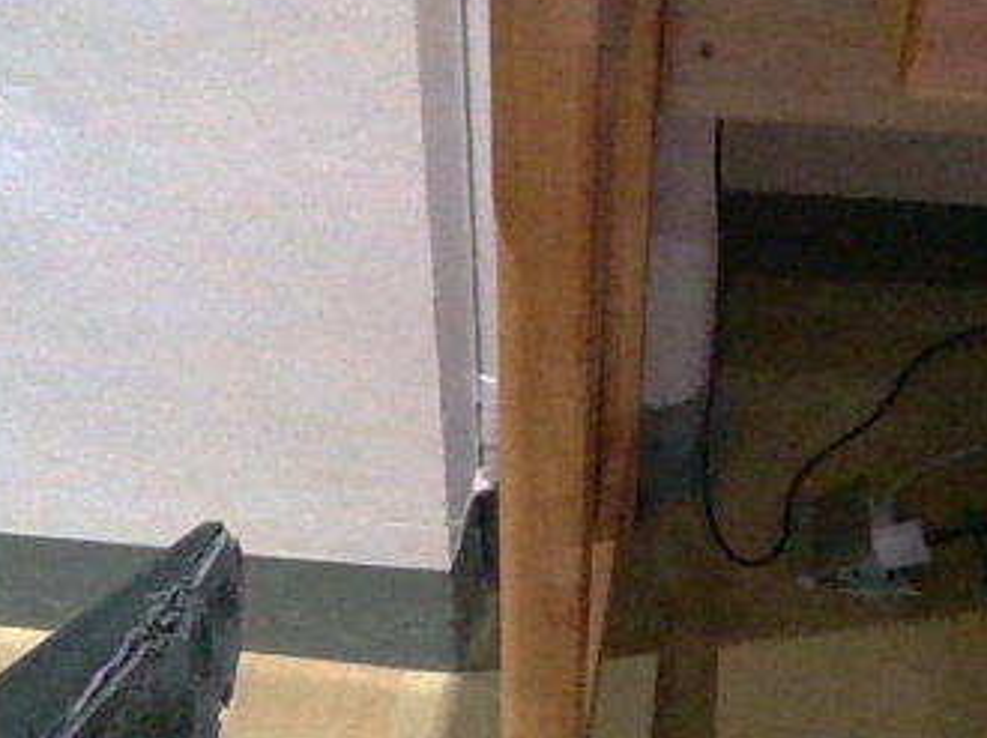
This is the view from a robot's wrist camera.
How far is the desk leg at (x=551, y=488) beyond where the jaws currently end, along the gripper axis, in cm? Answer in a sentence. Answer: The fingertips would draw level with the desk leg at (x=551, y=488) after a forward move of 31.5 cm.
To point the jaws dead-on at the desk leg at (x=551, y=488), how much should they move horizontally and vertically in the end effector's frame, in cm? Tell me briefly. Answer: The gripper should go 3.2 cm left and 23.3 cm down.
